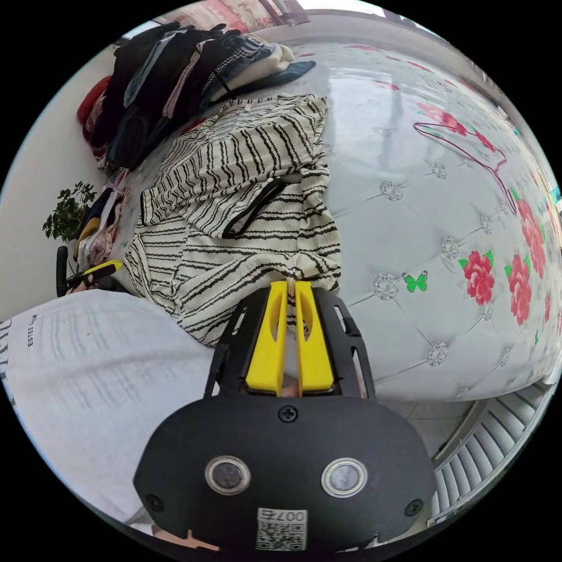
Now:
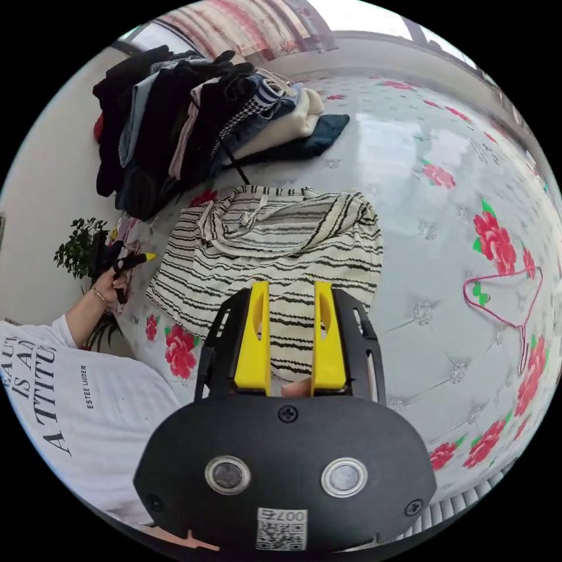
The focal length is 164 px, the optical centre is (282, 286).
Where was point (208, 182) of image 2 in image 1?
[196, 117]
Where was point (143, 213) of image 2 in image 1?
[132, 161]
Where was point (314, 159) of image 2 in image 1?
[287, 84]
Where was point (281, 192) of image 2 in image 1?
[262, 100]
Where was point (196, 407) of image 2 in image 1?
on the gripper
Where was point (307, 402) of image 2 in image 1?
on the gripper
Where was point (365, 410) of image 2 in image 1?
on the gripper
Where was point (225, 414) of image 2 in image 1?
on the gripper
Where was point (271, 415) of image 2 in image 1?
on the gripper
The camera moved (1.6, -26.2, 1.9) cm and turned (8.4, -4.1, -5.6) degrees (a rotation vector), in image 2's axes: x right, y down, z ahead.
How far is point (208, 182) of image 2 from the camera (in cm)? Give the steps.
In image 1: (196, 117)
Lens distortion: too large to triangulate
Depth by eye ≈ 46.9 cm
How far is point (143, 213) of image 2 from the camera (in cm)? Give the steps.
In image 1: (132, 161)
Lens distortion: too large to triangulate
Depth by eye ≈ 55.4 cm
